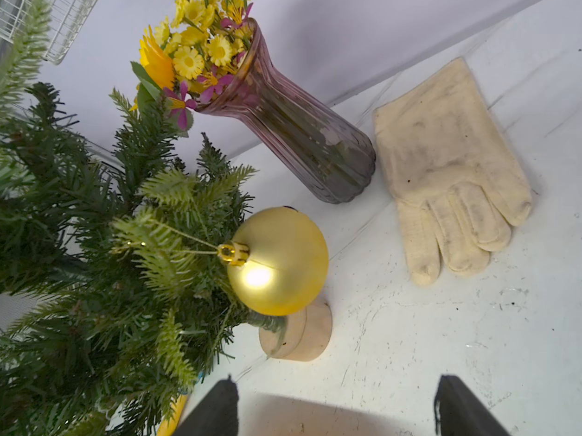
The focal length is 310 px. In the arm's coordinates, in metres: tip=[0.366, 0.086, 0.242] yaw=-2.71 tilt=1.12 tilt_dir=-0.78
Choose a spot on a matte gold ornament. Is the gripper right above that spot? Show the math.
Matte gold ornament: pixel (275, 255)
Where the gripper would land: (500, 412)
Gap right in the picture ≈ -0.081 m
Gap up in the picture ≈ 0.082 m
Picture right, in the arm's axes = (cos(yaw), sin(yaw)) = (cos(-2.71), sin(-2.71)) = (-0.908, -0.418)
Picture up, in the arm's axes = (-sin(yaw), cos(yaw)) = (0.418, -0.908)
Move = gap right · picture right + gap up · picture up = -0.081 · (-0.908, -0.418) + 0.082 · (0.418, -0.908) = (0.108, -0.041) m
Target = tip + move = (0.366, 0.086) + (0.108, -0.041) = (0.474, 0.045) m
Length of the move = √(0.108² + (-0.041)²) = 0.116 m
Lined up (within 0.02 m)? 0.116 ≥ 0.02, so no
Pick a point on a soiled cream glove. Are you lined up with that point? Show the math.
Soiled cream glove: pixel (455, 178)
Where the gripper would land: (500, 412)
Gap right in the picture ≈ 0.009 m, after correcting for the viewing angle (in raw pixels, the point is left of the landing spot)
Gap up in the picture ≈ 0.203 m
Picture right, in the arm's axes = (cos(yaw), sin(yaw)) = (cos(-2.71), sin(-2.71)) = (-0.908, -0.418)
Picture up, in the arm's axes = (-sin(yaw), cos(yaw)) = (0.418, -0.908)
Move = gap right · picture right + gap up · picture up = 0.009 · (-0.908, -0.418) + 0.203 · (0.418, -0.908) = (0.077, -0.188) m
Target = tip + move = (0.366, 0.086) + (0.077, -0.188) = (0.443, -0.102) m
Length of the move = √(0.077² + (-0.188)²) = 0.203 m
Lined up (within 0.02 m)? 0.203 ≥ 0.02, so no
